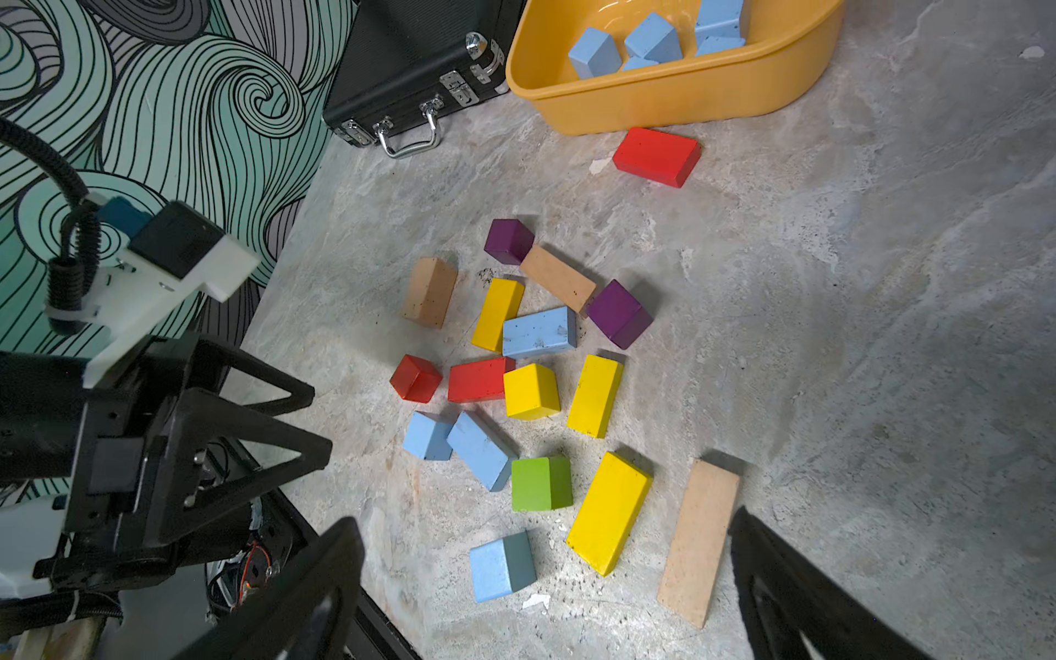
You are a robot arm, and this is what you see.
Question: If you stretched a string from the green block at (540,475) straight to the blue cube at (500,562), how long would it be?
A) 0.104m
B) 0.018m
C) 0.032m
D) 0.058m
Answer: D

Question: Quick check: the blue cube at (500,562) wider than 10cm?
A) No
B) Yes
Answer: A

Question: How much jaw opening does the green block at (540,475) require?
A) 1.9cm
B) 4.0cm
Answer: B

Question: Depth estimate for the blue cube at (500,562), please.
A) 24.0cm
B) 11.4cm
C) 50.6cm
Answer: A

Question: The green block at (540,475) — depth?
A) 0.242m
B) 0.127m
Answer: A

